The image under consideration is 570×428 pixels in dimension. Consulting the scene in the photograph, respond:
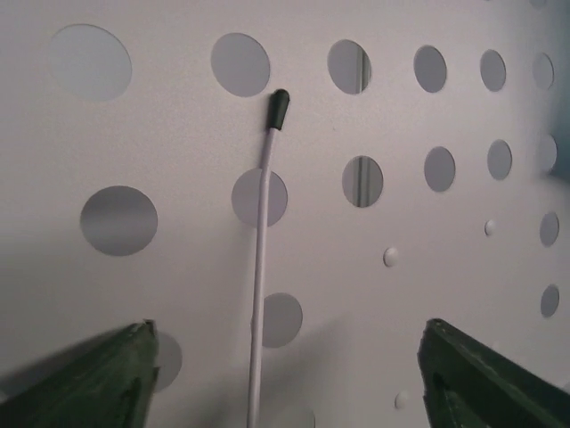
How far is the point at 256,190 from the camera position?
0.377ft

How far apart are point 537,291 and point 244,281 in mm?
170

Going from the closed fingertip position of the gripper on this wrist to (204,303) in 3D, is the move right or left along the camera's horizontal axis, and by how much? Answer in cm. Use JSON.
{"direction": "left", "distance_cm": 2.5}

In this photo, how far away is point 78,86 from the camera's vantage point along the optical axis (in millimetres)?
91

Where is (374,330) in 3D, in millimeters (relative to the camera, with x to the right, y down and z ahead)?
(36, 44, 138)

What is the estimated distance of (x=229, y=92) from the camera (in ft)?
0.360

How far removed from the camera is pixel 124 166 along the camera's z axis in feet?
0.318

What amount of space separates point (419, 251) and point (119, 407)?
0.398 ft

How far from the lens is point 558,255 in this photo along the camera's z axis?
0.195 metres

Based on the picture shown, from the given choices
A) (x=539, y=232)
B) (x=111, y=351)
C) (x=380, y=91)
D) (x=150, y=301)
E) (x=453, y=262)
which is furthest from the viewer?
(x=539, y=232)

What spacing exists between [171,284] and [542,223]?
0.193 metres

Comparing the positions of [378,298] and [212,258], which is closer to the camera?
[212,258]

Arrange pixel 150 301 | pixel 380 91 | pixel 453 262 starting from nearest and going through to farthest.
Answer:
1. pixel 150 301
2. pixel 380 91
3. pixel 453 262

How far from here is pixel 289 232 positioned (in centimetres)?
12.0

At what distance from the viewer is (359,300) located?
0.441 feet

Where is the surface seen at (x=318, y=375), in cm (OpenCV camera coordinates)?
(1.3, 5.7, 12.6)

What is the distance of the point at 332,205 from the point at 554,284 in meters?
0.157

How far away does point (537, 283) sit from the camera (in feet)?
0.616

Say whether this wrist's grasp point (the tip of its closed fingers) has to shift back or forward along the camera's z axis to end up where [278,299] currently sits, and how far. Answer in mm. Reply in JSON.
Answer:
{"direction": "forward", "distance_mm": 23}

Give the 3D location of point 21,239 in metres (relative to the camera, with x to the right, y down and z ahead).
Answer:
(-0.066, 0.005, 0.087)

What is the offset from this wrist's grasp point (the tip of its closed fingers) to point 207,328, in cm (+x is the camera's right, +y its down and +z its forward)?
(-2.4, 0.0, 1.3)

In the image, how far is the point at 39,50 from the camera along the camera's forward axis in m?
0.088

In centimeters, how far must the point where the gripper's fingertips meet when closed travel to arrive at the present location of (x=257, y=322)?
1.5

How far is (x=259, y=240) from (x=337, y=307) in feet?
0.141

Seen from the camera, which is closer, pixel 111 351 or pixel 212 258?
pixel 111 351

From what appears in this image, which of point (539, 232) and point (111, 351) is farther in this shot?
point (539, 232)
